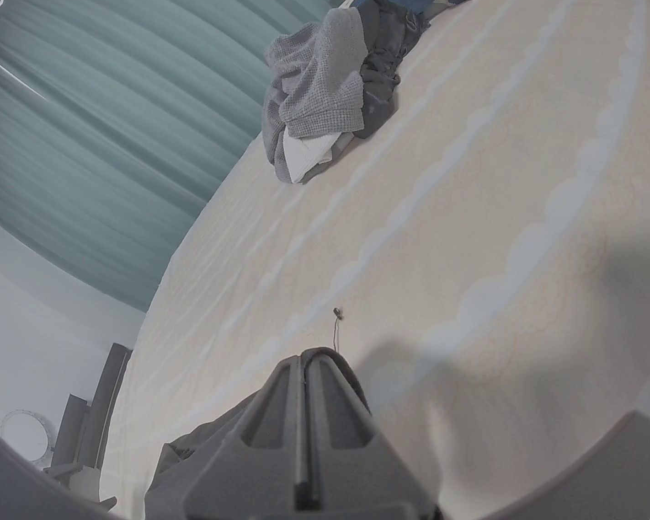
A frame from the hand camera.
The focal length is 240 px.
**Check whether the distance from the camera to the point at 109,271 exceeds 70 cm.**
Yes.

